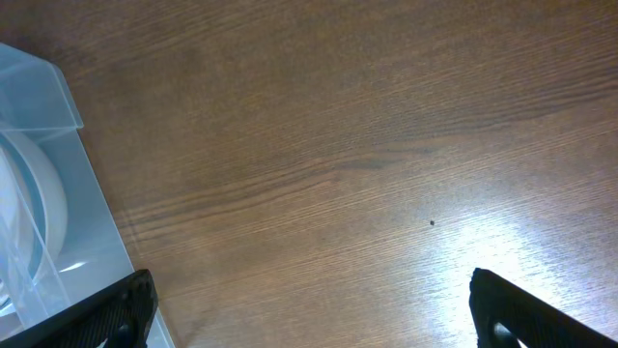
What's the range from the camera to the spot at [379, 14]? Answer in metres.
0.291 meters
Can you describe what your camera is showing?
A brown wood-grain surface with a shiny patch of reflected light, a clear bluish plastic container with something white and rounded in it at the left edge, and two black gripper fingertips at the bottom.
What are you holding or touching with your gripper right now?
I don't appear to be holding or touching anything.
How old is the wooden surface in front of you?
Can't tell from the photo.
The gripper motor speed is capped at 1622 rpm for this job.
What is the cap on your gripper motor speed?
1622 rpm.
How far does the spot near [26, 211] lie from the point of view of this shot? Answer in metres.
0.242 meters
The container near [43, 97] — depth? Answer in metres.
0.312 meters
